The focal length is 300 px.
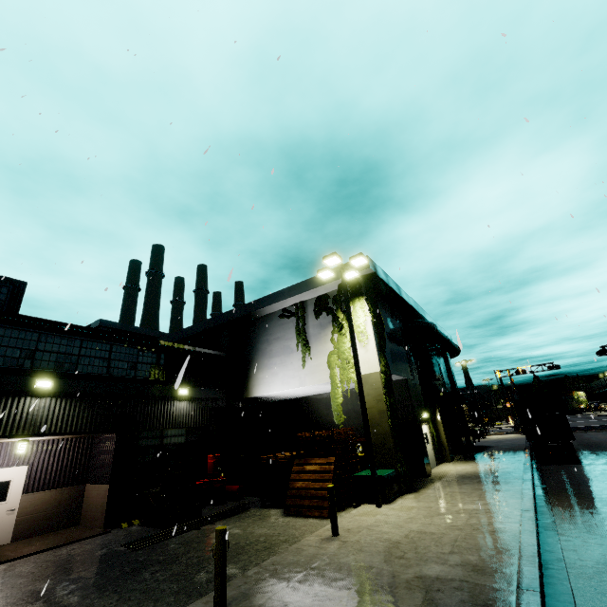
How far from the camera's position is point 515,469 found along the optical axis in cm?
1545

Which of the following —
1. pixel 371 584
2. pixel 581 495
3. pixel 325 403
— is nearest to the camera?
pixel 371 584

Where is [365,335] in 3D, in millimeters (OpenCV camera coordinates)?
(3011, 1540, 14711)

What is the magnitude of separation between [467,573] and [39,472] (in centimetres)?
1510

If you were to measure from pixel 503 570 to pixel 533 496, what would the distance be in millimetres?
6297

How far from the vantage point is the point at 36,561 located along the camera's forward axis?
29.4 ft

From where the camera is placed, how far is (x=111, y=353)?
13.8 m

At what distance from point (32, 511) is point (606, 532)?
60.7 feet

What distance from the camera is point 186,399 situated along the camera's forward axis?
1606 centimetres

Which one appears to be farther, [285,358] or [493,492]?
[285,358]

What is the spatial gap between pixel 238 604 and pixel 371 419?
924 centimetres

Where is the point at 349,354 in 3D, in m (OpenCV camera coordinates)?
(2.34, 2.58, 15.42)

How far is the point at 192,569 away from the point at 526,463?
1772cm

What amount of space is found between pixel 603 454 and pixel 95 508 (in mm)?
27886

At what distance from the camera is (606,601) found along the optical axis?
493 centimetres

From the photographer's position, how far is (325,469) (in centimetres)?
1162

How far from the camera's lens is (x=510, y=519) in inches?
327

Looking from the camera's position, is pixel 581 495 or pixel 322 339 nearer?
pixel 581 495

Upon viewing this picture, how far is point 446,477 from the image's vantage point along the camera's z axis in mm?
14953

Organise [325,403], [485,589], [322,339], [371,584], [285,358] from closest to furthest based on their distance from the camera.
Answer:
1. [485,589]
2. [371,584]
3. [322,339]
4. [285,358]
5. [325,403]

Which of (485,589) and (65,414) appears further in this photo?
(65,414)

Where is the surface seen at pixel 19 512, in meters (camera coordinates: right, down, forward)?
(-10.60, 7.80, 11.32)

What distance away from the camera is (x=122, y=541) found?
401 inches
